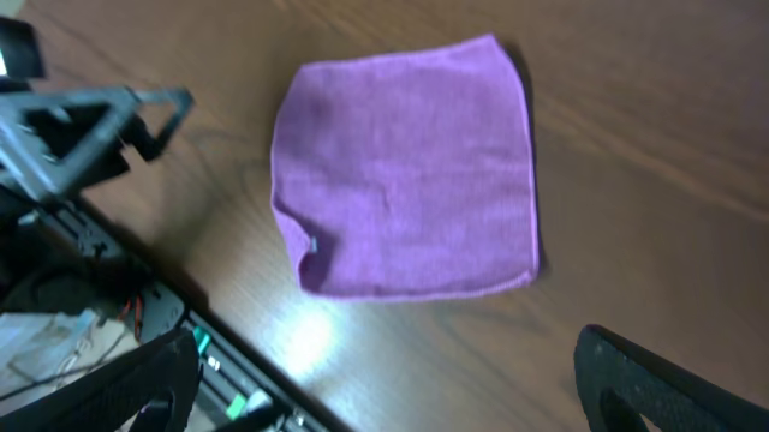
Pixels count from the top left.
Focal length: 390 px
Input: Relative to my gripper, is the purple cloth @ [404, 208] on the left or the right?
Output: right
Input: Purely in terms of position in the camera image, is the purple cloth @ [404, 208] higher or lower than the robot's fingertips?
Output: higher
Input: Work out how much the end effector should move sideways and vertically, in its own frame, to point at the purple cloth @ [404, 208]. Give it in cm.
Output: 2.4 right, then 10.3 down
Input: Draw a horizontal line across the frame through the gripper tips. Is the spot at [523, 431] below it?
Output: yes
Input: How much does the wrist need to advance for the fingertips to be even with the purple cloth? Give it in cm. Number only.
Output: 32.7
